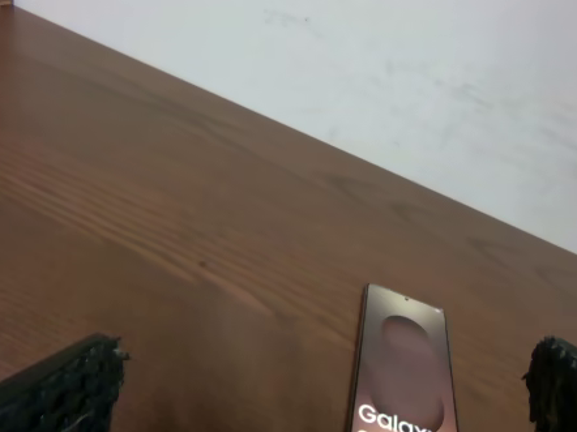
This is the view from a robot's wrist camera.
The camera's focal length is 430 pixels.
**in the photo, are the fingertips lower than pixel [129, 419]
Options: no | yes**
no

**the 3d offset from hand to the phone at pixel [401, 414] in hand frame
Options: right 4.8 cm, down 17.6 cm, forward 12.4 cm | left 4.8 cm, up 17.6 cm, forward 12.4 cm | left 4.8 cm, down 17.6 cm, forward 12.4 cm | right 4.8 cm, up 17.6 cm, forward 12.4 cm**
right 4.8 cm, down 17.6 cm, forward 12.4 cm

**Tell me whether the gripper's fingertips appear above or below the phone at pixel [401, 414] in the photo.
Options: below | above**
above

